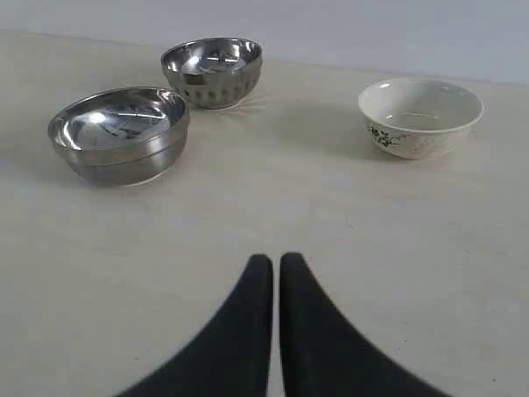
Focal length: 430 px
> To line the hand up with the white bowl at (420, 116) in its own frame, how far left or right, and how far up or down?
17.4 cm right / 5.0 cm down
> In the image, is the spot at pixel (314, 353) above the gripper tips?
no
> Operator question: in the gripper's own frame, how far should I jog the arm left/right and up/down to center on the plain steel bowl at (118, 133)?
17.2 cm left / 5.9 cm down
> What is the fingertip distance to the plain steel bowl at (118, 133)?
40.6 cm
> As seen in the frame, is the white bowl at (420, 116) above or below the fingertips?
above
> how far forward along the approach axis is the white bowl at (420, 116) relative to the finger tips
40.0 cm
